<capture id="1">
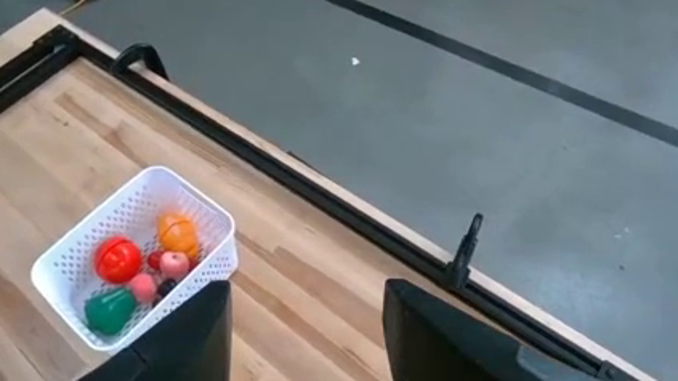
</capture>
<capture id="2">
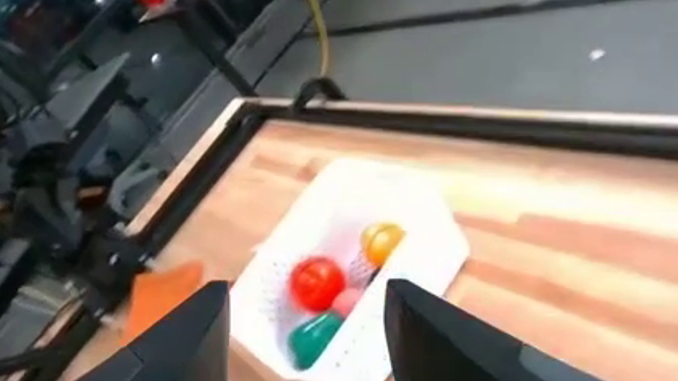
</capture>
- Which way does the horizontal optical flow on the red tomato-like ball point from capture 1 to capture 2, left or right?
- right
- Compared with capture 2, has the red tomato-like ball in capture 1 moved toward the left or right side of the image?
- left
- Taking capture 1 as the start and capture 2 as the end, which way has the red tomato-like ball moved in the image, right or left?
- right
